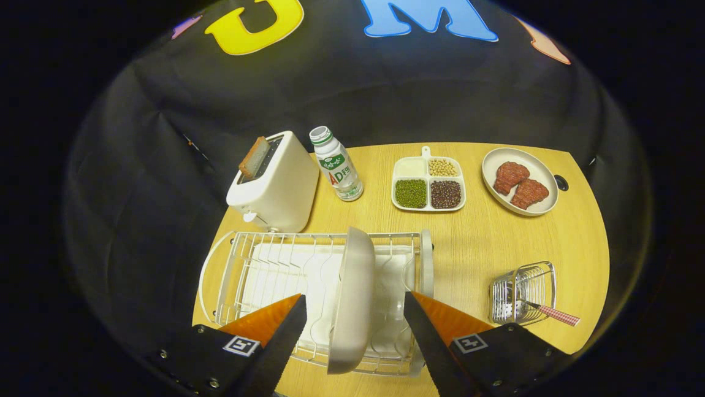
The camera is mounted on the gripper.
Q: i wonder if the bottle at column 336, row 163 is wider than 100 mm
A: Nope
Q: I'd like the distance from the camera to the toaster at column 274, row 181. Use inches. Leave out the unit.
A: 12.9
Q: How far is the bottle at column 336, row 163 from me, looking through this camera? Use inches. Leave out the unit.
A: 13.6
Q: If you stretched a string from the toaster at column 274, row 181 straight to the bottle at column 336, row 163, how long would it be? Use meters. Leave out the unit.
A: 0.116
